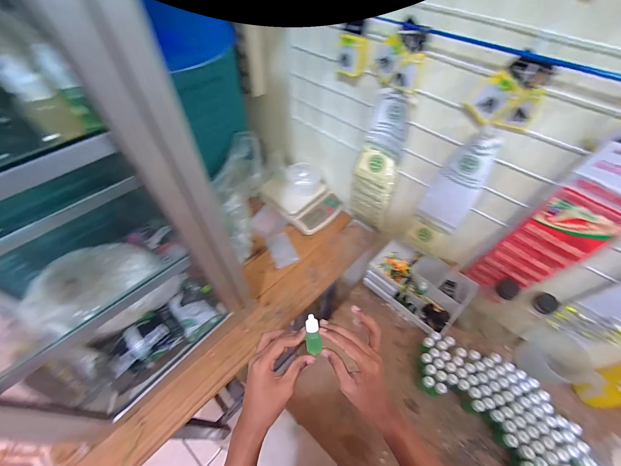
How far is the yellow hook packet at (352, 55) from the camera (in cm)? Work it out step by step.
Endpoints: (354, 34), (351, 78)
Actual size ~ 7.9 cm
Size in the image = sqrt((354 - 351)**2 + (78 - 34)**2) = 44 px
Focal length ~ 270 px
Distance from the camera = focal length * actual size / size in the image = 270 * 7.9 / 44 = 48.5 cm
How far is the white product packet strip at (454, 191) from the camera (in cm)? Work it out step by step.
Endpoints: (494, 127), (419, 249)
Actual size ~ 30.1 cm
Size in the image = sqrt((494 - 419)**2 + (249 - 127)**2) = 143 px
Distance from the camera = focal length * actual size / size in the image = 270 * 30.1 / 143 = 56.8 cm
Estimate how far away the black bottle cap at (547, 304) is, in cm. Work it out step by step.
Endpoints: (531, 303), (560, 303)
Actual size ~ 5.8 cm
Size in the image = 560 - 531 = 29 px
Distance from the camera = focal length * actual size / size in the image = 270 * 5.8 / 29 = 54.0 cm
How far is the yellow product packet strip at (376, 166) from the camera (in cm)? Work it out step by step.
Endpoints: (399, 90), (361, 222)
Actual size ~ 31.4 cm
Size in the image = sqrt((399 - 361)**2 + (222 - 90)**2) = 137 px
Distance from the camera = focal length * actual size / size in the image = 270 * 31.4 / 137 = 61.9 cm
